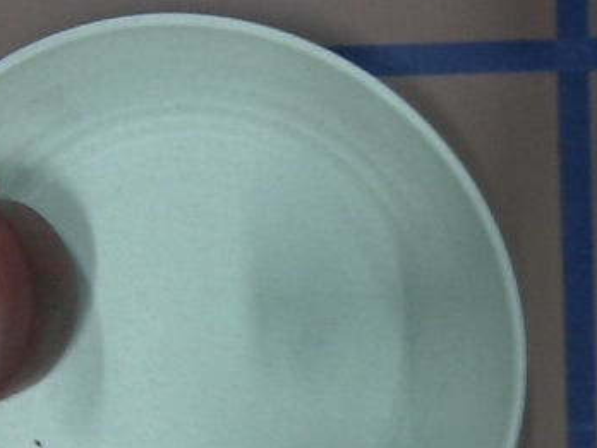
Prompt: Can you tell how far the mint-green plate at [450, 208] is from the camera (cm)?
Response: approx. 23.1 cm

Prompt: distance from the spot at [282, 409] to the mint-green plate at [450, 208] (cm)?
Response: approx. 8.3 cm

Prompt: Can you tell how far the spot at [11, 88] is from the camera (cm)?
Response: approx. 23.4 cm

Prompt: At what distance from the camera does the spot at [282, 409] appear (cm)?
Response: approx. 25.0 cm

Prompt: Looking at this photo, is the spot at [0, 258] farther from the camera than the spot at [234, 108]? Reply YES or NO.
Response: NO

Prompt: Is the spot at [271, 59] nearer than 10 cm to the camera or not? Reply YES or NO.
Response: NO

